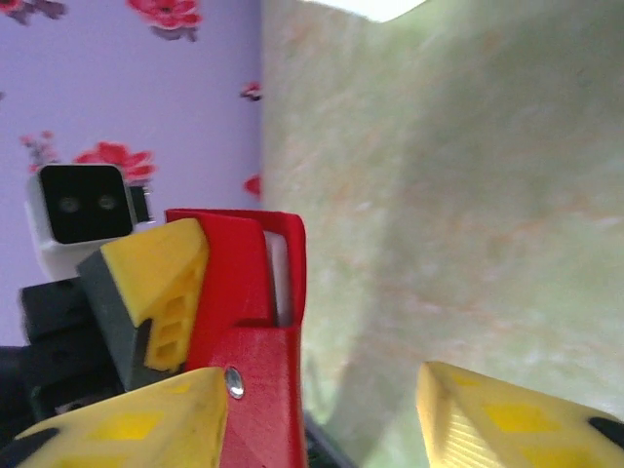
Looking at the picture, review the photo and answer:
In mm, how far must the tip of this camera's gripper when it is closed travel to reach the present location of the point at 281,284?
30

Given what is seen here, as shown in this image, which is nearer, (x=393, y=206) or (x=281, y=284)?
(x=281, y=284)

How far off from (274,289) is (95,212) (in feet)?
0.452

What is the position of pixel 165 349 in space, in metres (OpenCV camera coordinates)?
(-0.059, 0.045, 0.148)

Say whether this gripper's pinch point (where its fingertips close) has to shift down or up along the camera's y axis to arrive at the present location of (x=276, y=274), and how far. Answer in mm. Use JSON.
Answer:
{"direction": "up", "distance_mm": 25}

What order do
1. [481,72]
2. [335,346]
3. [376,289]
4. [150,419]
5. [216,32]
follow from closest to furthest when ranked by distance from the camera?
[150,419] < [481,72] < [376,289] < [335,346] < [216,32]

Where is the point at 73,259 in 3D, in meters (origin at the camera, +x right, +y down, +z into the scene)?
(-0.121, 0.013, 0.189)

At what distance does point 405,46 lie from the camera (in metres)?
0.312

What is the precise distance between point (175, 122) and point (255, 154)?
0.151m

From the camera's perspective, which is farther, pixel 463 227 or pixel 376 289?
pixel 376 289

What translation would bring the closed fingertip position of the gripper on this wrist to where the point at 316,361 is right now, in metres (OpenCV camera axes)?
(0.000, 0.122, 0.381)

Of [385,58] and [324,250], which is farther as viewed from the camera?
[324,250]

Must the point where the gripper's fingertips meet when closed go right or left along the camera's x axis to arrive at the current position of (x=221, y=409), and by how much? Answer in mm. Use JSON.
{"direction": "left", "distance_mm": 24}

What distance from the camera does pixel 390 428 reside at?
1.123ft

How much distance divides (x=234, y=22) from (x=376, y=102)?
472 mm

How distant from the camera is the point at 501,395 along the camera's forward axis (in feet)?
0.236

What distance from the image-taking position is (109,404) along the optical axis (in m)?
0.072

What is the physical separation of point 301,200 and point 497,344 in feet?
1.030

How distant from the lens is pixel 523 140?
0.732ft

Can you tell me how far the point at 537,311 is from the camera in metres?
0.217

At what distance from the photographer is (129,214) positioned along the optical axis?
0.209m

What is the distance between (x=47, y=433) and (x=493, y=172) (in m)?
0.250

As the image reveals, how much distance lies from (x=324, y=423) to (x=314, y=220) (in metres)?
0.247

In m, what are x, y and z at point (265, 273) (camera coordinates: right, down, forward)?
(-0.014, 0.011, 0.110)

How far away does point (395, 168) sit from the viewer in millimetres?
329

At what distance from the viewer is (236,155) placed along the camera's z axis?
2.319ft

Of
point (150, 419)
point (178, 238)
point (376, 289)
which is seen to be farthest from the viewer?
point (376, 289)
